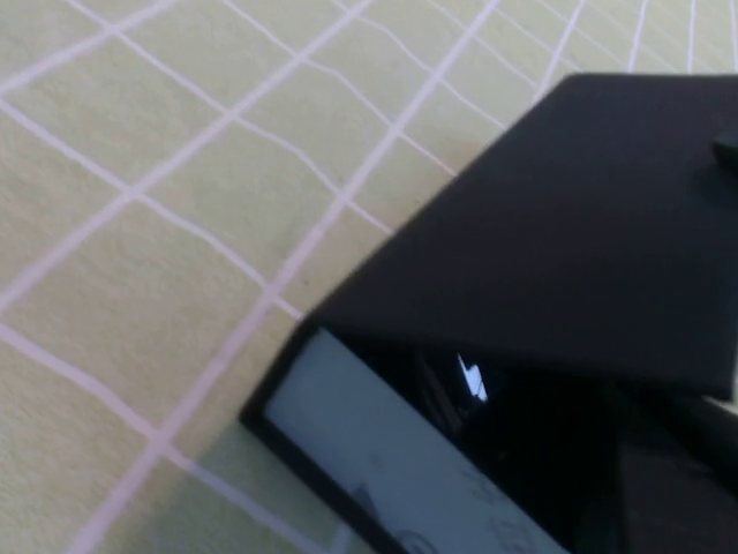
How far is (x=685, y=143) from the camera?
0.161 metres

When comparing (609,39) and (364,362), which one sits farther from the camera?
(609,39)

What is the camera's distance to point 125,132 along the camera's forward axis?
17.7 cm

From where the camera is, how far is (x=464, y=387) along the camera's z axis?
13.5 cm

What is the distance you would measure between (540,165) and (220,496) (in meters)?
0.103

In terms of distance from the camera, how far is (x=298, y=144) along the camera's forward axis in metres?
0.205

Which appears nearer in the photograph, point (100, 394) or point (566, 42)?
point (100, 394)

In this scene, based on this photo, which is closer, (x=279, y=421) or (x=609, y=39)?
(x=279, y=421)

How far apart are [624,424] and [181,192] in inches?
4.71

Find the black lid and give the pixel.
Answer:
[577,231]

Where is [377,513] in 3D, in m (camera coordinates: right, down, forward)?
(0.003, 0.044, 0.136)

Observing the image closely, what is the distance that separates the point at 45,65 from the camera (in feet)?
0.584

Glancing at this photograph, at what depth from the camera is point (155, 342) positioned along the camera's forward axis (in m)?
0.144

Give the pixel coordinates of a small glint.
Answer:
(471, 379)

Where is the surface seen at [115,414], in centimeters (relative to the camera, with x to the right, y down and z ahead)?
(-4.7, 2.4, 13.2)

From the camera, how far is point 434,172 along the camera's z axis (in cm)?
23.2

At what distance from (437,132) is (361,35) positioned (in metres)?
0.049

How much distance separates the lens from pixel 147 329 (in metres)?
0.145

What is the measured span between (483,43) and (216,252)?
194mm
